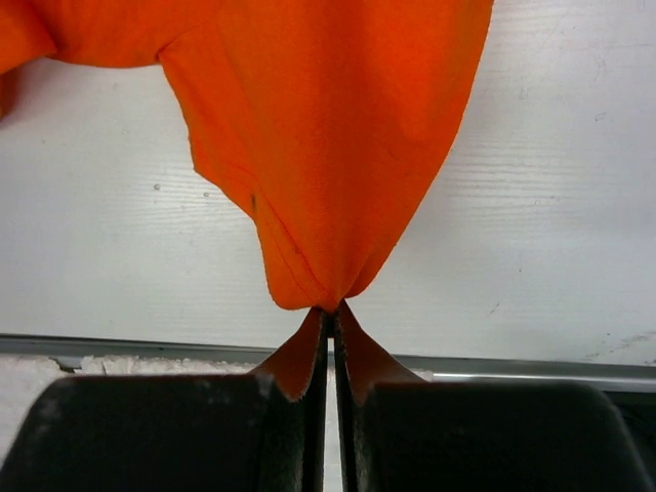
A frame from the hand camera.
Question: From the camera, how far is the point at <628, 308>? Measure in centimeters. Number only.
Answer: 23.0

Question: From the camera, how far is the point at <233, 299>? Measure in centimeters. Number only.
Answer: 26.8

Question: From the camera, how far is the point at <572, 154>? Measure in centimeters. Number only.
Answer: 20.3

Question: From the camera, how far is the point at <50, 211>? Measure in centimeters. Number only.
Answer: 26.3

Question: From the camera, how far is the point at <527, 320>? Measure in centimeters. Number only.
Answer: 24.2

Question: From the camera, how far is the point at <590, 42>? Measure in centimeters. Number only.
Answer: 18.4

